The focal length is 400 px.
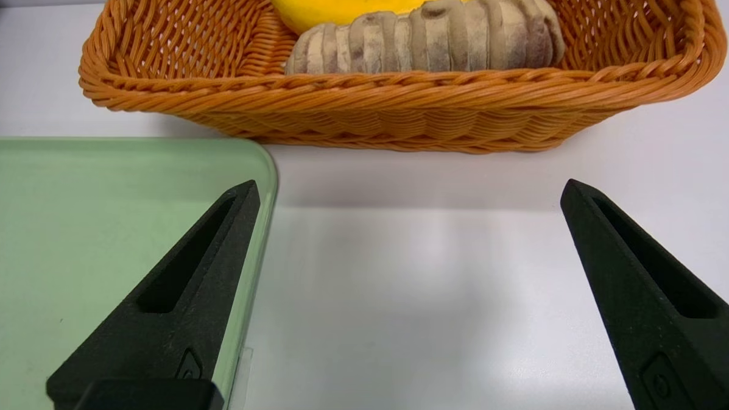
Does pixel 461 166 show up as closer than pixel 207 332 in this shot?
No

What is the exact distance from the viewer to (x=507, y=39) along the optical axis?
0.19 metres

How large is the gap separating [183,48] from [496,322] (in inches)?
9.78

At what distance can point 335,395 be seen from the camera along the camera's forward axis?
0.648 ft

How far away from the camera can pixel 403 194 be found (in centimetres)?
24.7

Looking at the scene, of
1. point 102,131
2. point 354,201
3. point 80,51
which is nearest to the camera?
point 354,201

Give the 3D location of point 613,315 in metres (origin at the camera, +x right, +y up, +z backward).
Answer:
(0.056, -0.025, -0.087)

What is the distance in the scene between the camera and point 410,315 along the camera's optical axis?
0.21 metres

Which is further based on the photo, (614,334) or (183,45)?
(183,45)

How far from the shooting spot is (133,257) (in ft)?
0.81

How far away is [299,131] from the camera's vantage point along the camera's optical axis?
0.25 metres

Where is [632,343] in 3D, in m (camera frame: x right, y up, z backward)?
(0.056, -0.029, -0.080)

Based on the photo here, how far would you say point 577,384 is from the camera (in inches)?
7.26

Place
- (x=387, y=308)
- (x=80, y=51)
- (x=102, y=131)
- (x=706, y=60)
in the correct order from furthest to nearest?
(x=80, y=51)
(x=102, y=131)
(x=387, y=308)
(x=706, y=60)

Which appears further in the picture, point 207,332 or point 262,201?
point 262,201

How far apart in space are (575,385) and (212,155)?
0.25 m

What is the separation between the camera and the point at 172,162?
0.28 meters

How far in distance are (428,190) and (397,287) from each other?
0.07 meters

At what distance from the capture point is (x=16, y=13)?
394 mm

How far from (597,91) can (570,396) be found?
13.9 centimetres

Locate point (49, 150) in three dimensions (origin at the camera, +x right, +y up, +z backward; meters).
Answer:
(-0.236, 0.041, -0.300)

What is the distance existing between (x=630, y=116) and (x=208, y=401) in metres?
0.29

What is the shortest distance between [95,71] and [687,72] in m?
0.26
